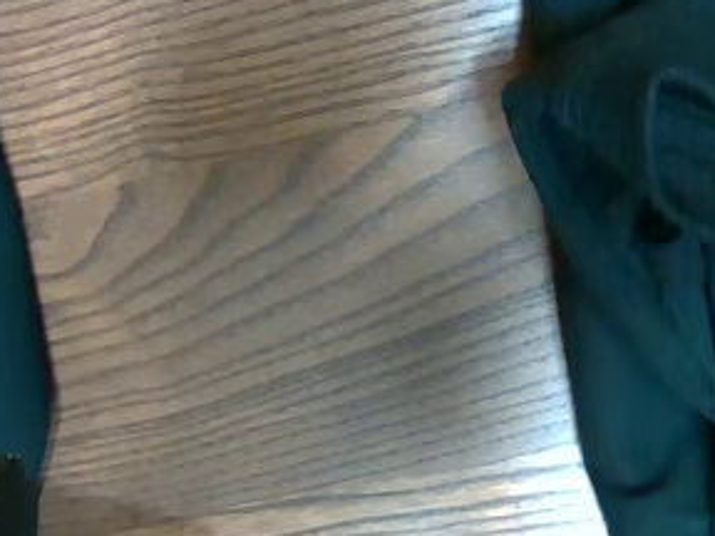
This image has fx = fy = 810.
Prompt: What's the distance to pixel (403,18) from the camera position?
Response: Around 23.0 cm.

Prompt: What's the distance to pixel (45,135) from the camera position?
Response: Around 25.8 cm.

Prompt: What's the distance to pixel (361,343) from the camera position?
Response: Around 26.5 cm.

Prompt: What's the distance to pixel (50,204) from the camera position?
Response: Around 26.6 cm.

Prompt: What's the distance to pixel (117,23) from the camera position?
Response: Around 24.4 cm.

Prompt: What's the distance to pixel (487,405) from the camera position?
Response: Around 26.6 cm.

